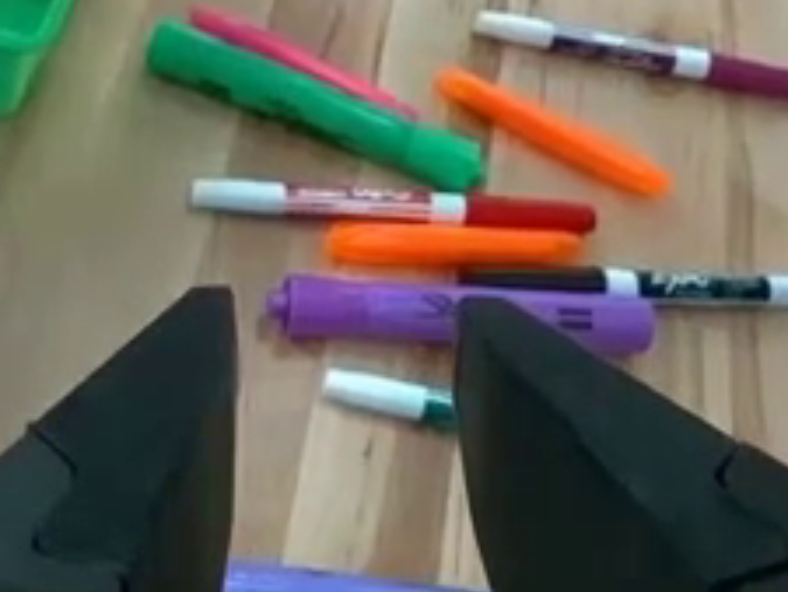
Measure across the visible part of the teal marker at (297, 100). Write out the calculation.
True size ≈ 12.0 cm
Edges: (153, 42), (481, 175)
Apparent size = √((481 - 153)² + (175 - 42)²) = 354 px
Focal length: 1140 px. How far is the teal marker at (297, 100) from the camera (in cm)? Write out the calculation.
Distance from the camera = focal length · true size / apparent size = 1140 · 12.0 / 354 = 38.6 cm
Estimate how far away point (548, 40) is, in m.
0.430
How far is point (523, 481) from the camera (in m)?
0.086
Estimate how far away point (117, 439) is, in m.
0.073
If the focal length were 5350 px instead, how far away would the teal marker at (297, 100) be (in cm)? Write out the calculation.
Distance from the camera = focal length · true size / apparent size = 5350 · 12.0 / 354 = 181.4 cm
